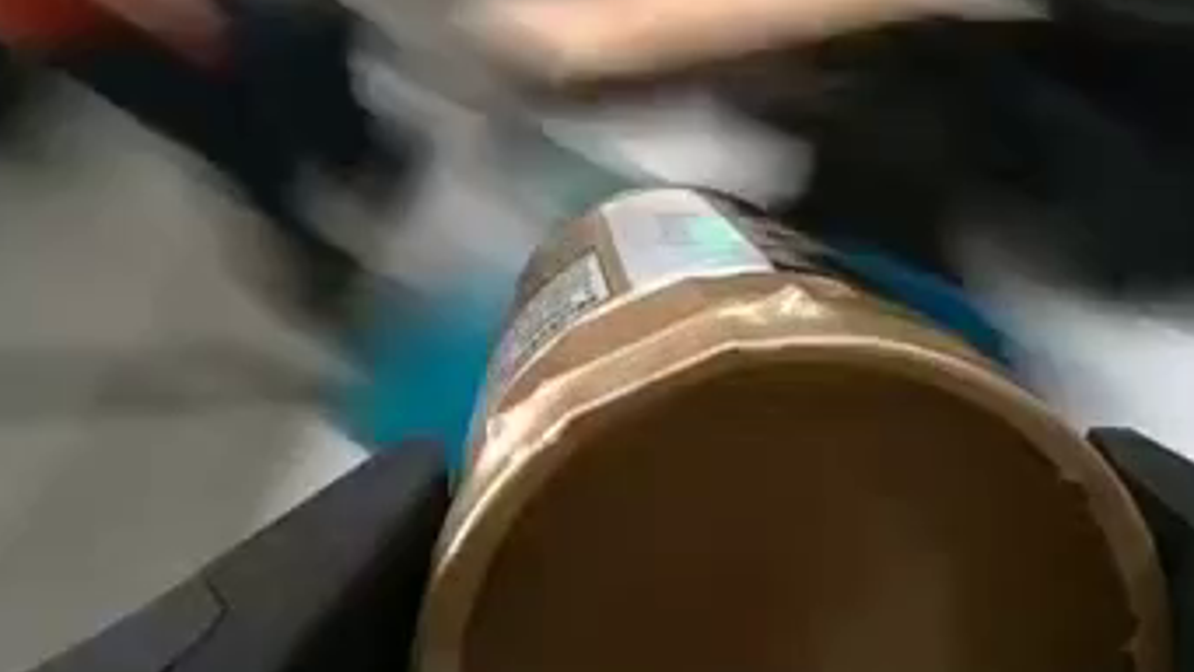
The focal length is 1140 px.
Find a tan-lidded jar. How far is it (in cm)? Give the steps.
Position in the image: (789, 656)
Edge pixels: (439, 553), (1153, 553)
Apparent span = 1153 - 439 = 714 px
Actual span ≈ 5.2 cm
Distance from the camera = focal length · actual span / apparent span = 1140 · 5.2 / 714 = 8.3 cm
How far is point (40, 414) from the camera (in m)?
2.323
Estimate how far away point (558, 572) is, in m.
0.087
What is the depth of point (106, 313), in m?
2.515
